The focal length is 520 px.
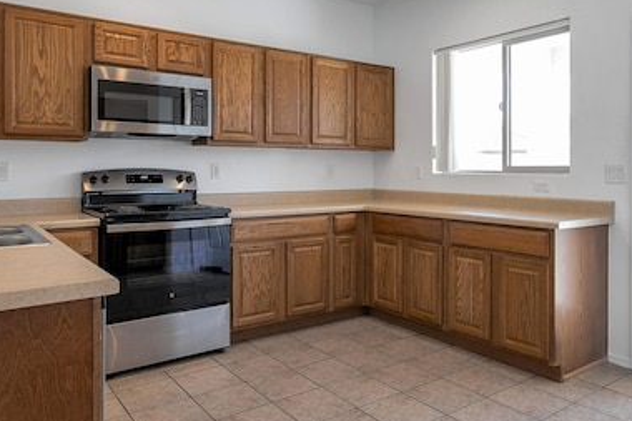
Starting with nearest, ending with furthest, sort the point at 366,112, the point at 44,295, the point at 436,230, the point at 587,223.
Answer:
the point at 44,295
the point at 587,223
the point at 436,230
the point at 366,112

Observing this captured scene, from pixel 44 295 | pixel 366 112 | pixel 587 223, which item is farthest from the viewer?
pixel 366 112

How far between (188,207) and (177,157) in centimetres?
49

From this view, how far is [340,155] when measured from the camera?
15.4 ft

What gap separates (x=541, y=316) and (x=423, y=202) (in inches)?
64.3

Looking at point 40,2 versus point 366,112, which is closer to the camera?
point 40,2

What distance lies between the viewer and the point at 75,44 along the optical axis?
3.10 metres

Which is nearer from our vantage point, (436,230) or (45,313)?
(45,313)

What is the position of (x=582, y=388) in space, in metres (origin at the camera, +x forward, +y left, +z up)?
(2.81, -1.44, -0.95)

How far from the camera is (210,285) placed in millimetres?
3376

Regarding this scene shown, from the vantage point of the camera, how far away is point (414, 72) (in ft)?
14.5

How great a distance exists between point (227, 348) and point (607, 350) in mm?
2387

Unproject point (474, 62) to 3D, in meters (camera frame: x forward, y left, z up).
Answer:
(4.02, -1.27, 1.18)

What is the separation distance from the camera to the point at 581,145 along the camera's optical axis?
321cm

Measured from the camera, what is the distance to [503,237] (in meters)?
3.08

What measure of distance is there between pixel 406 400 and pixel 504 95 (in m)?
2.29

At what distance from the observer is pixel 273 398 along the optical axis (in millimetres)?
2743

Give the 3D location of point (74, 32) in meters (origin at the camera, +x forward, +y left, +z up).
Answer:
(3.09, 1.44, 1.07)

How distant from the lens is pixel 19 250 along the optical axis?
179 centimetres

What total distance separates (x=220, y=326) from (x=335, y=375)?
83 cm

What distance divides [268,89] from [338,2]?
1.36 meters

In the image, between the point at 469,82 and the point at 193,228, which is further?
the point at 469,82

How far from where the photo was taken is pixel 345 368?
10.3ft
